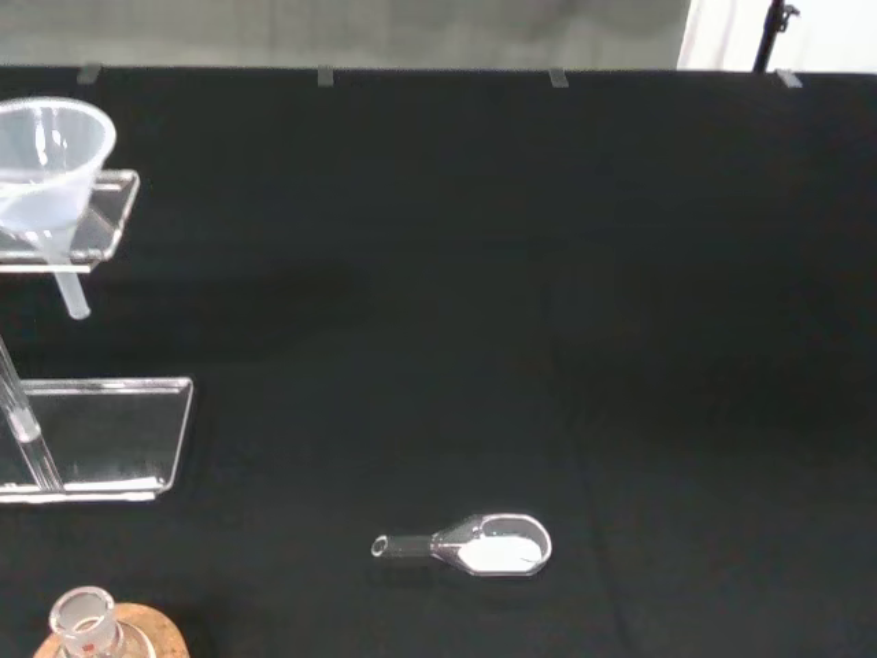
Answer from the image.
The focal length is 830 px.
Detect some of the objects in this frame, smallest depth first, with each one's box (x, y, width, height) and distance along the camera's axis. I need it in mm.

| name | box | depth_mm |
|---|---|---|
| glass flask | [49, 587, 110, 71] | 391 |
| plastic funnel | [0, 97, 116, 222] | 435 |
| glass flask | [371, 513, 181, 64] | 506 |
| clear acrylic stand | [0, 170, 193, 333] | 555 |

